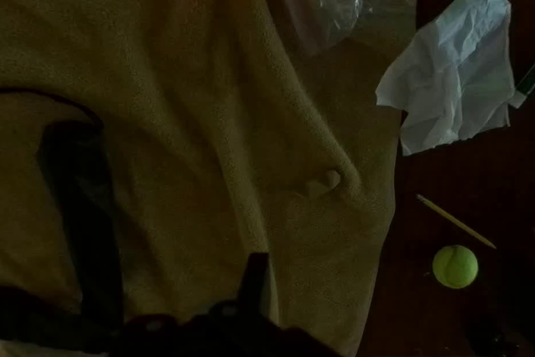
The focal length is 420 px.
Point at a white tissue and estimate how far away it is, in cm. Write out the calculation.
Pixel: (451, 86)
Edges: (380, 80), (512, 73)
Size in the image = √((512 - 380)² + (80 - 73)²) = 132 px
Real size ≈ 15.9 cm
Distance = focal length × real size / size in the image = 420 × 15.9 / 132 = 50.6 cm
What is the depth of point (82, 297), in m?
0.588
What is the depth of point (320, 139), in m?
0.522
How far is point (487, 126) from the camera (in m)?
0.535
